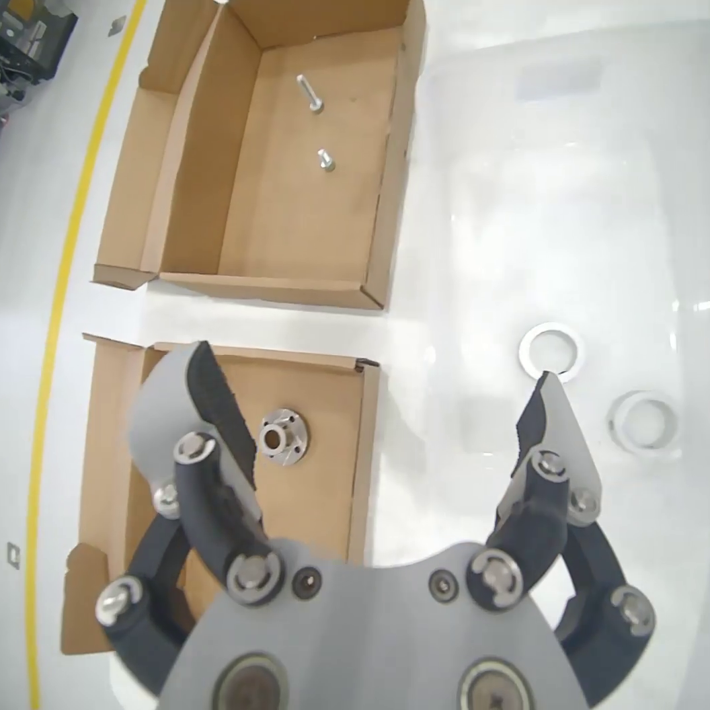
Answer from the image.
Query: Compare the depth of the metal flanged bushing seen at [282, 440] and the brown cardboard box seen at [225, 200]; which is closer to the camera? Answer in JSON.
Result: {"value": "metal flanged bushing"}
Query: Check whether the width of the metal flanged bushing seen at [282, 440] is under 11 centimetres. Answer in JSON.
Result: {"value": true}
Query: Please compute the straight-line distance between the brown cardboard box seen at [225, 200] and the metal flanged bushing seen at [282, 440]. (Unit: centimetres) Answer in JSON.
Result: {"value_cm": 27.5}
